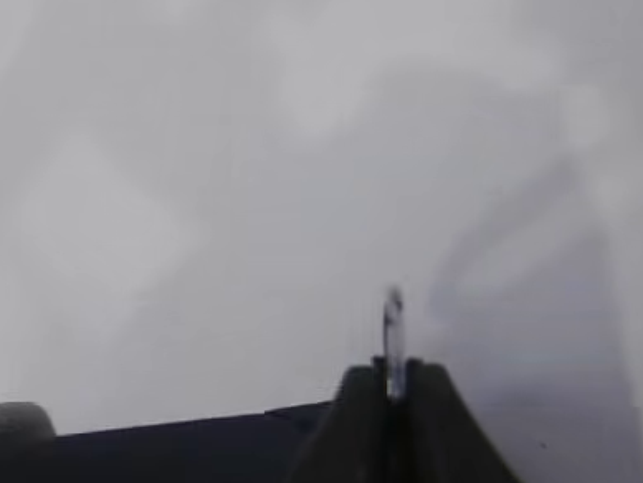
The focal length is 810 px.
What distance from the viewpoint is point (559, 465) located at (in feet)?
0.97

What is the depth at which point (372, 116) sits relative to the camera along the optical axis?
40.9 cm

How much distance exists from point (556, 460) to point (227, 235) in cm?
21.6

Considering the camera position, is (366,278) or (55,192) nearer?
(366,278)

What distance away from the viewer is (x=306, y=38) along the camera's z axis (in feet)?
1.51

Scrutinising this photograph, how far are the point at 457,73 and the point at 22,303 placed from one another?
0.994 ft

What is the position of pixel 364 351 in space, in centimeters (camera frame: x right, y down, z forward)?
(1.9, 5.0, 36.6)

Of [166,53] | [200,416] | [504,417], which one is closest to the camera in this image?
[504,417]

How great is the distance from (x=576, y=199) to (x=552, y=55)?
0.07 m

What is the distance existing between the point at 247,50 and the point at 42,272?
186 millimetres

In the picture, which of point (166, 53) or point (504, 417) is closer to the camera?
point (504, 417)

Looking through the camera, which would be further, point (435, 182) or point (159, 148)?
point (159, 148)

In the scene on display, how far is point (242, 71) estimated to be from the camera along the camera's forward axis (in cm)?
48.1

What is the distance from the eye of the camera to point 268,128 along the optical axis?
0.45m

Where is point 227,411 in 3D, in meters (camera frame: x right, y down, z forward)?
(-0.045, 0.082, 0.399)

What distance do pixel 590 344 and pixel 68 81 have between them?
16.46 inches

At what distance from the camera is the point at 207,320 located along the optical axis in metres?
0.43

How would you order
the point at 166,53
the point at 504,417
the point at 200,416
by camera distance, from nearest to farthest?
the point at 504,417 < the point at 200,416 < the point at 166,53

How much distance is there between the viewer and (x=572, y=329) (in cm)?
31.1

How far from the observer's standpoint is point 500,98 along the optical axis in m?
0.37

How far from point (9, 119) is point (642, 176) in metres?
0.46

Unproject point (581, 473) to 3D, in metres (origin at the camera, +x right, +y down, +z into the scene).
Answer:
(0.095, 0.086, 0.292)

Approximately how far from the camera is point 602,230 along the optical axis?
12.45 inches
